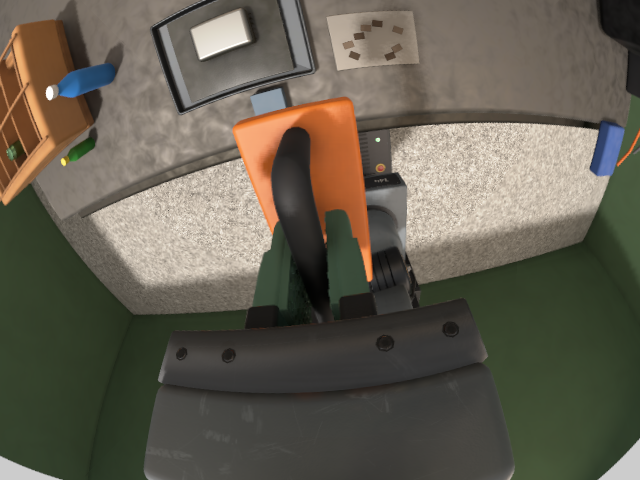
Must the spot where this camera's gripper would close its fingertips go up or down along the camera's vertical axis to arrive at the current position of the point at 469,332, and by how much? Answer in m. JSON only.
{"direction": "down", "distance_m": 0.023}

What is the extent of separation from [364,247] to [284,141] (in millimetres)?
91

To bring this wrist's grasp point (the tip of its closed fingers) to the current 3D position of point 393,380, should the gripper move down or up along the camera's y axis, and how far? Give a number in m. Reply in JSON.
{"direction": "down", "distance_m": 0.031}

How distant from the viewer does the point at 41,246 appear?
4.560 feet

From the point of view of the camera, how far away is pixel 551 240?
6.361 ft

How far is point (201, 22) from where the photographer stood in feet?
1.209

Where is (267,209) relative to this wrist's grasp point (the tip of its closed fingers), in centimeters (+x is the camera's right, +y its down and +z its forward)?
(-2.9, -1.9, 0.9)

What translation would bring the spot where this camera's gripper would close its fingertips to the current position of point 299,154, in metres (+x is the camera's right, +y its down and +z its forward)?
(-0.006, -0.031, -0.047)

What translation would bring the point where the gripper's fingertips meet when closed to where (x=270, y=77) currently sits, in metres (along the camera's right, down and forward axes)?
(-0.122, -0.405, 0.396)

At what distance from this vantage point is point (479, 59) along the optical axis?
472 millimetres

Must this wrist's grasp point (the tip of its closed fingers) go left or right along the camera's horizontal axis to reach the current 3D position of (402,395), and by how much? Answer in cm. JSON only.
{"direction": "right", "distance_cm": 2.0}

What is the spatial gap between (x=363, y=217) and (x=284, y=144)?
2.78 inches

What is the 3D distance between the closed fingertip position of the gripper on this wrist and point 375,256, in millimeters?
403

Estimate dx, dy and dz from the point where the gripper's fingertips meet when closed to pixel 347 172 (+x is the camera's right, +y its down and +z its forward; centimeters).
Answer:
(1.6, -3.6, -0.5)

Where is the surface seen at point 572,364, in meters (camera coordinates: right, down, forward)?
(2.143, 1.057, 1.159)

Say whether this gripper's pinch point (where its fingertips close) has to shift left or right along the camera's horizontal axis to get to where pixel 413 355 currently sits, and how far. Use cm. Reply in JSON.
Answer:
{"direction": "right", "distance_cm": 2.4}

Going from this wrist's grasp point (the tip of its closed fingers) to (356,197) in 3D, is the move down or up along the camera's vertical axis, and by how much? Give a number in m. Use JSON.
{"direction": "up", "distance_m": 0.025}

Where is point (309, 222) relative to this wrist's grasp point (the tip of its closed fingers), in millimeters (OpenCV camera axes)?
(-2, -7, -47)

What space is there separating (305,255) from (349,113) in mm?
68

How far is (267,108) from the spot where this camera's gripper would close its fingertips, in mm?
543
